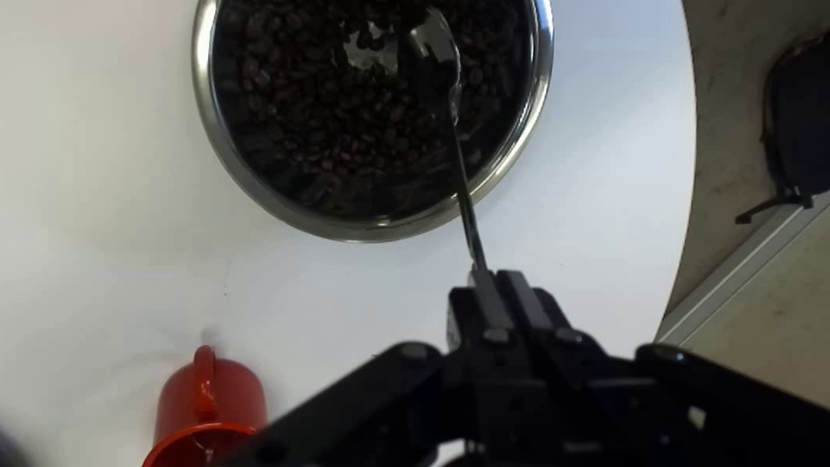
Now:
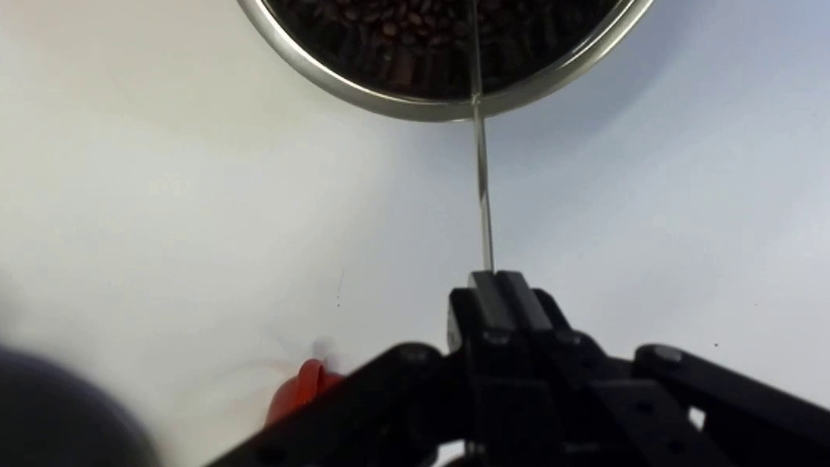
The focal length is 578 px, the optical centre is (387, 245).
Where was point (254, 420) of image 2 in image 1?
[143, 415]
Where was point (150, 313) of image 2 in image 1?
[25, 321]
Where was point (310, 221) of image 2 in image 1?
[194, 217]
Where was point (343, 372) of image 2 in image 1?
[230, 359]
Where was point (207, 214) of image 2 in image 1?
[88, 215]
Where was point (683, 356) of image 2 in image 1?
on the gripper
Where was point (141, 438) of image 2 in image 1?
[15, 455]
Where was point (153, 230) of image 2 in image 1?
[27, 235]
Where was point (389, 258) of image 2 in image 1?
[271, 247]
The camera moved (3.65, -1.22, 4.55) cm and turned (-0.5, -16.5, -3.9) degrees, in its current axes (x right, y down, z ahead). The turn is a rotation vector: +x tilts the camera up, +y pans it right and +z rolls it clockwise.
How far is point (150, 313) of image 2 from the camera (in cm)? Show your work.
Match in image 1: (25, 321)
Lens distortion: small
Without the rotation = (25, 321) rotated by (0.5, 16.5, 3.9) degrees = (223, 290)
Parallax in x = 223 - 150 = 73 px
Pixels from centre = 223 - 387 = -164 px
Depth = (focal length · move right - pixels from centre · move ahead) / parallax = (578 · 3.65 - (-164) · 4.55) / 73 = (2109.7 - (-746.2)) / 73 = 2855.9 / 73 = 39.1 cm
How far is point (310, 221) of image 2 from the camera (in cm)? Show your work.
Match in image 1: (194, 217)
Lens distortion: small
Without the rotation = (194, 217) rotated by (0.5, 16.5, 3.9) degrees = (369, 207)
Parallax in x = 369 - 310 = 59 px
Pixels from centre = 369 - 387 = -18 px
Depth = (focal length · move right - pixels from centre · move ahead) / parallax = (578 · 3.65 - (-18) · 4.55) / 59 = (2109.7 - (-81.9)) / 59 = 2191.6 / 59 = 37.1 cm
